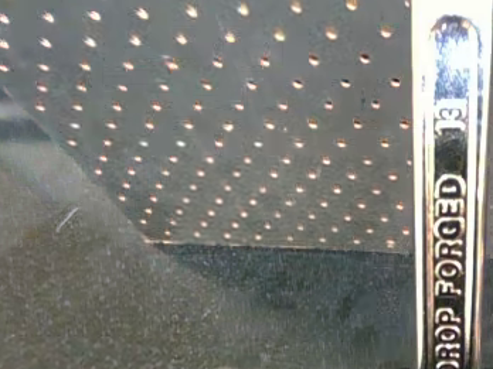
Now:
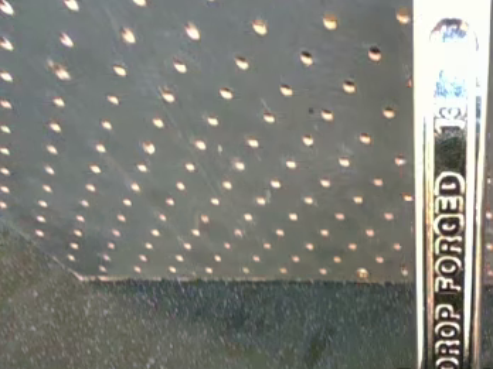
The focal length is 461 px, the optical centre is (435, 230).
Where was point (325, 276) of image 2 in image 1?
[357, 246]
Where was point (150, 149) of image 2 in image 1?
[229, 127]
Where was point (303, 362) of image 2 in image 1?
[337, 316]
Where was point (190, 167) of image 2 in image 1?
[258, 144]
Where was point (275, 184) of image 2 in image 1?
[326, 161]
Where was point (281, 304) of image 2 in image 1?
[318, 269]
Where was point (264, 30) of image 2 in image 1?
[334, 36]
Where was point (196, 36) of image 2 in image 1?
[281, 38]
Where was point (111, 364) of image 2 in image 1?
[174, 311]
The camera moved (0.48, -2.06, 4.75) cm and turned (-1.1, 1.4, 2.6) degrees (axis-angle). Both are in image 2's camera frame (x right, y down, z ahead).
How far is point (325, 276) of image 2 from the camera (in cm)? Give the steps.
In image 1: (357, 246)
Lens distortion: small
Corrected for the turn = (357, 246) rotated by (1.1, -1.4, -2.6) degrees = (346, 241)
Shift in y = 241 - 276 = -35 px
Pixels from centre = 241 - 230 = 11 px
Depth = (focal length * move down - pixels from centre * move ahead) / shift = (461 * (-2.06) - 11 * 4.75) / (-35) = (-949.66 - 52.25) / (-35) = -1001.91 / (-35) = 28.6 cm
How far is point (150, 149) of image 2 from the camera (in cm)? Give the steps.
In image 1: (229, 127)
Lens distortion: small
Corrected for the turn = (229, 127) rotated by (1.1, -1.4, -2.6) degrees = (210, 126)
Shift in x = 210 - 150 = 60 px
Pixels from centre = 210 - 435 = -225 px
Depth = (focal length * move right - pixels from centre * move ahead) / shift = (461 * 0.48 - (-225) * 4.75) / 60 = (221.28 - (-1068.75)) / 60 = 1290.03 / 60 = 21.5 cm
